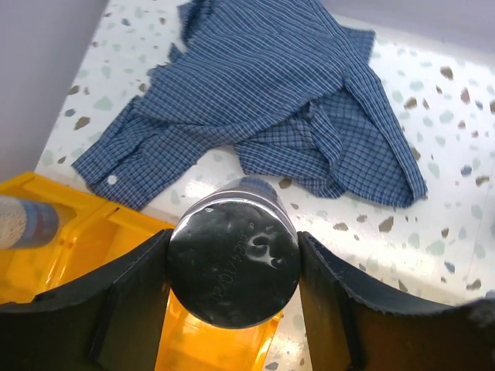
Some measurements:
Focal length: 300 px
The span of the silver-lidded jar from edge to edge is 5.6 centimeters.
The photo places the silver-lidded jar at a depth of 12.3 centimeters.
